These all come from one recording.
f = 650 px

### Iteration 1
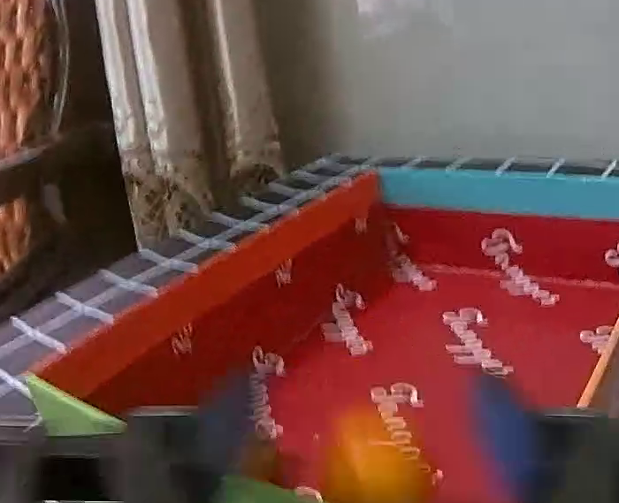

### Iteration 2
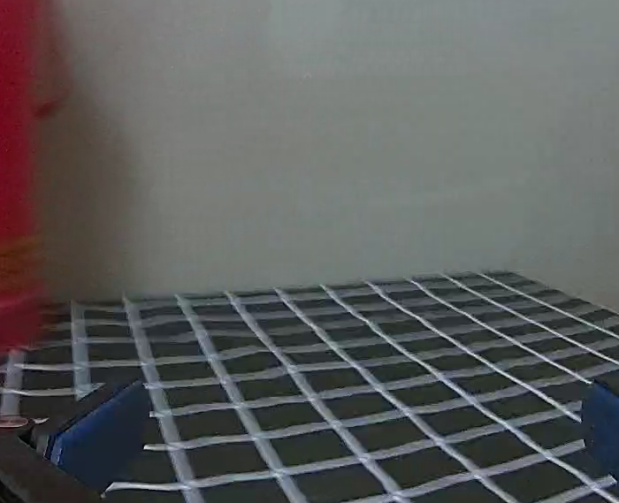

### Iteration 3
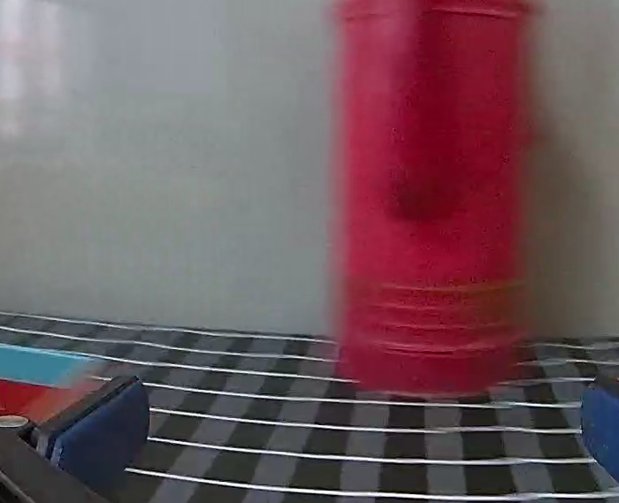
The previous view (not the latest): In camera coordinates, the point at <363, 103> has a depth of 24.8 in.
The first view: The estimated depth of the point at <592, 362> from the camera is 9.8 in.
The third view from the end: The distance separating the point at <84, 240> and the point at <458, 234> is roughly 21.6 in.
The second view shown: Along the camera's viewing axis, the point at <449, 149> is 26.6 in out.
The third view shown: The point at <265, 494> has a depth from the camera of 12.4 in.
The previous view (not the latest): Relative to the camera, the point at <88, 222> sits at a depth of 21.9 in.
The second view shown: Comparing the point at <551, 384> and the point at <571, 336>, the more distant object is the point at <571, 336>.
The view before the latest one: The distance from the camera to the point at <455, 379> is 16.9 in.
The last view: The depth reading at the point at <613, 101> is 20.4 in.
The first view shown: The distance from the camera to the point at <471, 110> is 23.5 in.
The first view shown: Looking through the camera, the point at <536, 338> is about 10.9 in away.
